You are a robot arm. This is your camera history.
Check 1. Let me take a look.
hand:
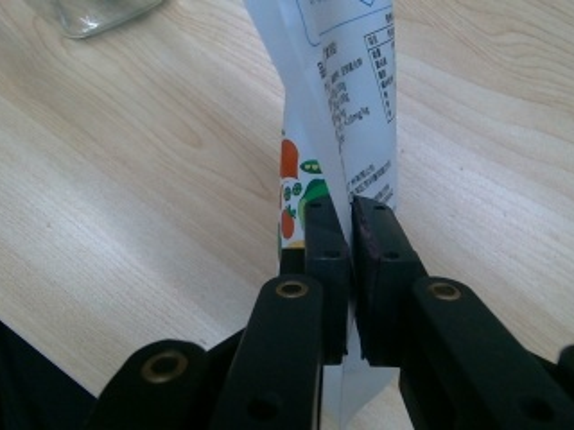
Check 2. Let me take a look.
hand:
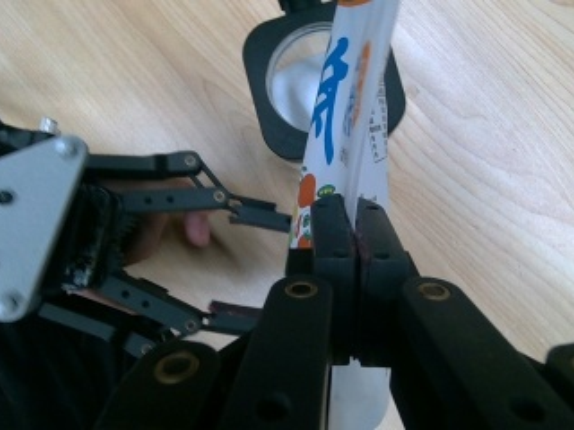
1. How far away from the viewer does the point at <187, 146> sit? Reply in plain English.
Somewhere near 11.5 inches.
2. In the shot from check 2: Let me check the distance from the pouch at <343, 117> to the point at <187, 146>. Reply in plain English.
I get 7.1 inches.
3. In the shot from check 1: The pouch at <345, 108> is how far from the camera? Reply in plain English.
3.8 inches, roughly.
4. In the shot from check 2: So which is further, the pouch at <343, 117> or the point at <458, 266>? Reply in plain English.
The point at <458, 266>, by depth.
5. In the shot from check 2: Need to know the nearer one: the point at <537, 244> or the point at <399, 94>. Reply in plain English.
The point at <399, 94> is nearer.
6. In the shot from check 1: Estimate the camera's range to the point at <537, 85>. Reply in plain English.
Estimated at 8.2 inches.
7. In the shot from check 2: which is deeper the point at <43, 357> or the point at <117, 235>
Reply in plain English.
The point at <43, 357> is the farther one.
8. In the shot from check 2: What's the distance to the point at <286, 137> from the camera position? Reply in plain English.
The point at <286, 137> sits about 7.7 inches away.
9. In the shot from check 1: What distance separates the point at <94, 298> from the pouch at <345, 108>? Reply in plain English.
The distance is about 6.8 inches.
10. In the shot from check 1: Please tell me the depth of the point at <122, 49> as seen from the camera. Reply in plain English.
That's 8.9 inches.
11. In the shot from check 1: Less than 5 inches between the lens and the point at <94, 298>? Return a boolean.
false
